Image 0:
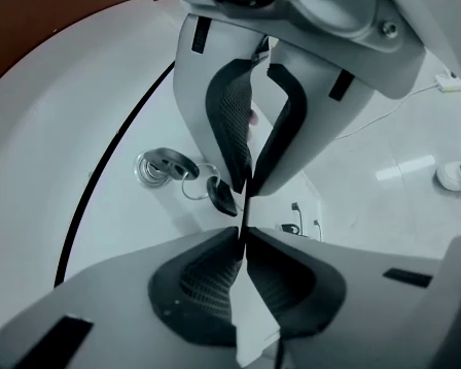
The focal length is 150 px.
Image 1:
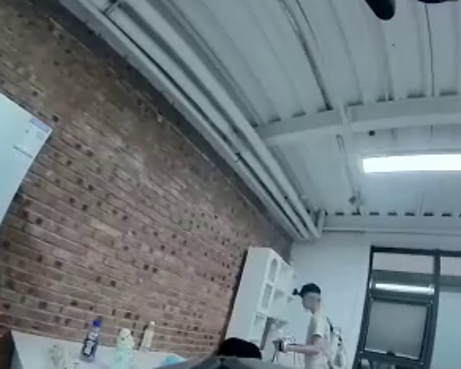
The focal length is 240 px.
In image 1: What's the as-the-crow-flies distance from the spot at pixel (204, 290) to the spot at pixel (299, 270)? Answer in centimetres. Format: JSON {"value_cm": 183.1}
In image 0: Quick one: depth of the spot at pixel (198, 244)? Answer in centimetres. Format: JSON {"value_cm": 7.2}
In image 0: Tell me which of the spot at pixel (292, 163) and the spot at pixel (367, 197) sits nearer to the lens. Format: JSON {"value": "spot at pixel (292, 163)"}
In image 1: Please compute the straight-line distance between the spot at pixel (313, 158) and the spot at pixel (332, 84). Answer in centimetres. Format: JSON {"value_cm": 104.7}
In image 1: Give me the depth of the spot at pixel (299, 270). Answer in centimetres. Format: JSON {"value_cm": 321.7}
